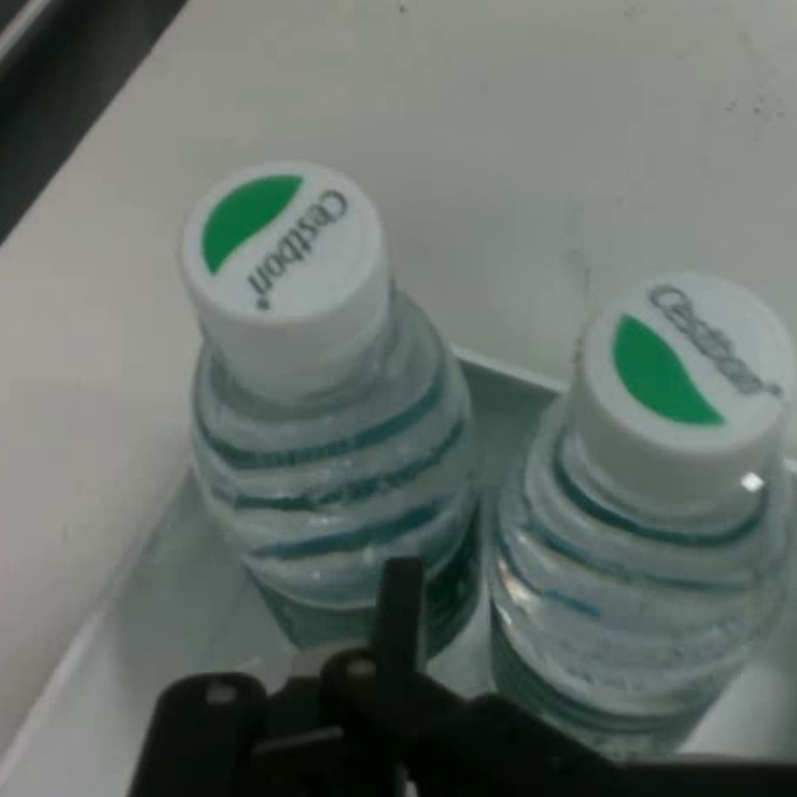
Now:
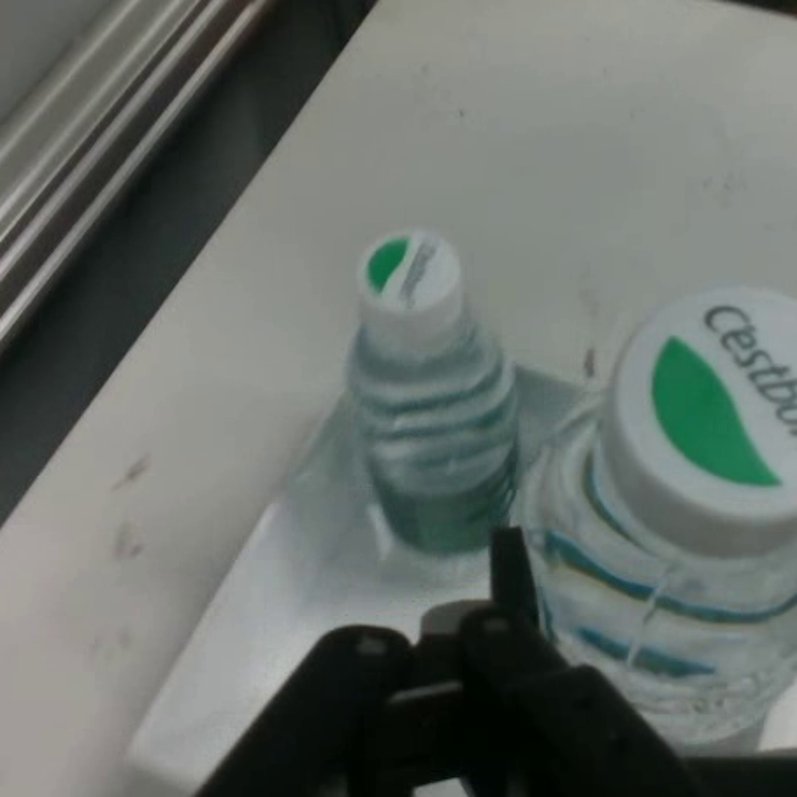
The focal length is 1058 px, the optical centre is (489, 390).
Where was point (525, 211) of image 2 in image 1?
[485, 146]
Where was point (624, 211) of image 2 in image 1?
[618, 145]
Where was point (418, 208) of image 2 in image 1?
[340, 141]
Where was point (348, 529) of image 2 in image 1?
[236, 603]
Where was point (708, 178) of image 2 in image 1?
[730, 100]
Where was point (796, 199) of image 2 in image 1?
out of view
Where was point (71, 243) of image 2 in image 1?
out of view
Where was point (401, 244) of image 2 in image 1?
[265, 183]
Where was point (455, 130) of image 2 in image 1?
[389, 37]
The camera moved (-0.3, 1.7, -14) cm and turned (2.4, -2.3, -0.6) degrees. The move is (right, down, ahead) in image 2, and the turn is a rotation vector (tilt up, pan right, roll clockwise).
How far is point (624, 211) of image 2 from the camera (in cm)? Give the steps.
Match in image 1: (618, 145)
Lens distortion: small
Corrected for the turn = (618, 145) rotated by (-2.4, 2.3, 0.6) degrees = (662, 192)
Disparity in x = 662 - 624 = 38 px
Pixels from centre = 662 - 489 = 173 px
Depth = (focal length * move right - pixels from centre * move ahead) / disparity = (1058 * (-0.3) - 173 * (-14)) / 38 = (-317.4 - (-2422)) / 38 = 2104.6 / 38 = 55.4 cm
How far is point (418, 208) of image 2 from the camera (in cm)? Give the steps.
Match in image 1: (340, 141)
Lens distortion: small
Corrected for the turn = (340, 141) rotated by (-2.4, 2.3, 0.6) degrees = (387, 187)
Disparity in x = 387 - 418 = -31 px
Pixels from centre = 387 - 489 = -102 px
Depth = (focal length * move right - pixels from centre * move ahead) / disparity = (1058 * (-0.3) - (-102) * (-14)) / (-31) = (-317.4 - 1428) / (-31) = -1745.4 / (-31) = 56.3 cm
